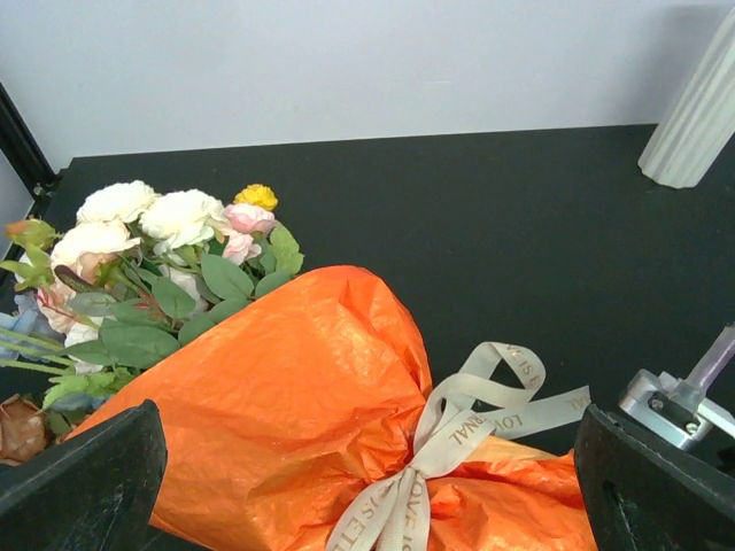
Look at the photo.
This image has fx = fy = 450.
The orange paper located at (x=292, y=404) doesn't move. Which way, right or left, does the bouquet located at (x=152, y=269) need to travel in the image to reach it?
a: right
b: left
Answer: a
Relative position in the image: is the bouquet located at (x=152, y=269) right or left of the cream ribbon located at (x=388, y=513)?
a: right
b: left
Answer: b
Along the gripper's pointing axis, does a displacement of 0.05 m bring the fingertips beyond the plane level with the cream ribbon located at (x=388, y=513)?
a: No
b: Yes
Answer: a
